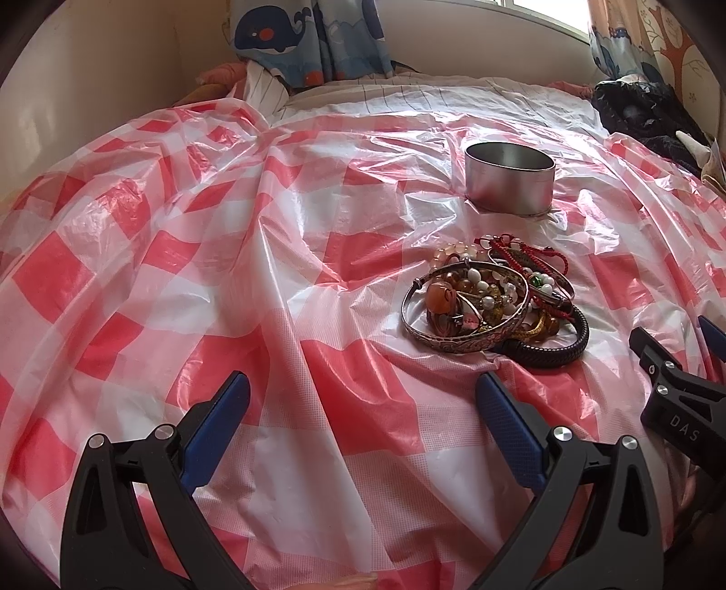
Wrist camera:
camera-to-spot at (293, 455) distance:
9.5 cm
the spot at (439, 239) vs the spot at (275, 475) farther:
the spot at (439, 239)
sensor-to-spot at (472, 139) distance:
36.0 cm
